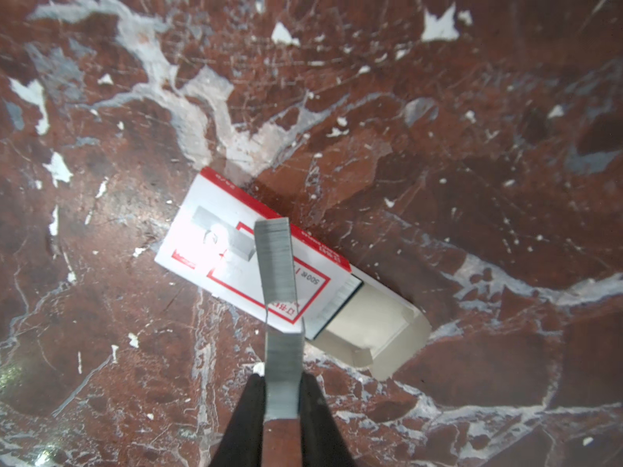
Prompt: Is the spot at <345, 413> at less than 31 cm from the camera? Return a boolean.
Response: true

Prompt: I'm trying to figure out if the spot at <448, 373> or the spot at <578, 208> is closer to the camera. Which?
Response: spot at <578, 208>

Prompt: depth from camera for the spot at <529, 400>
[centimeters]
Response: 16.6

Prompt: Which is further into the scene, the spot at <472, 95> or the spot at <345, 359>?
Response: spot at <345, 359>

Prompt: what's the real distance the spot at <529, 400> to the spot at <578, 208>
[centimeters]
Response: 11.0

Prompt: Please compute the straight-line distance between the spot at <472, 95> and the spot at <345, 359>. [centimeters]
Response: 11.4

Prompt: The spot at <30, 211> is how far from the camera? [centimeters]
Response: 9.4

